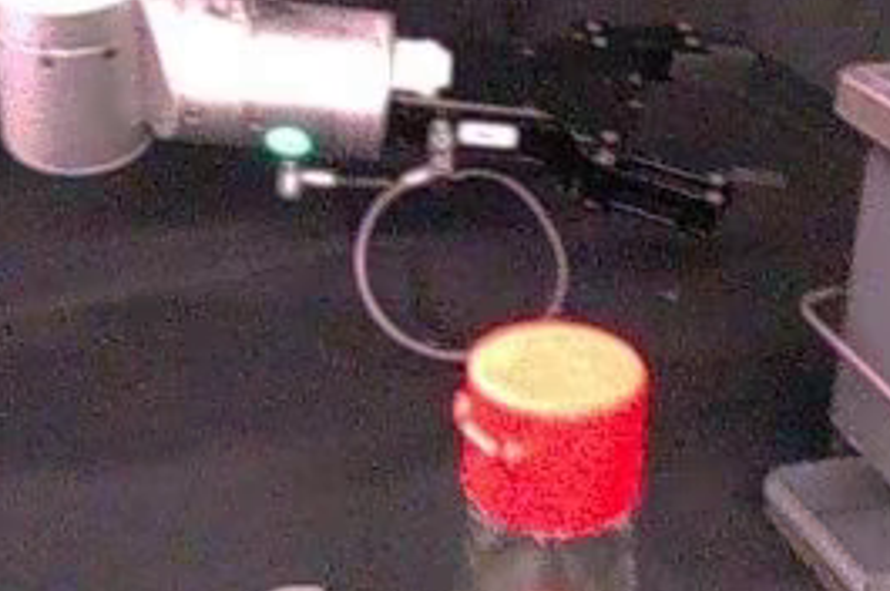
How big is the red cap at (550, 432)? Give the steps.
True size: about 3.5 cm
Opposite edges: (550, 320), (550, 535)
Apparent size = 535 - 320 = 215 px
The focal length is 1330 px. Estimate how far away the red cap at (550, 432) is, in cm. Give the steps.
Depth = focal length * true size / apparent size = 1330 * 3.5 / 215 = 21.7 cm
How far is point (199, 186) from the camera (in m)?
0.68
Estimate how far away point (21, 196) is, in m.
0.67
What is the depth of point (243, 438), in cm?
48.6
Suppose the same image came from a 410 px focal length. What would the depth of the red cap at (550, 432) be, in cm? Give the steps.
Depth = focal length * true size / apparent size = 410 * 3.5 / 215 = 6.7 cm
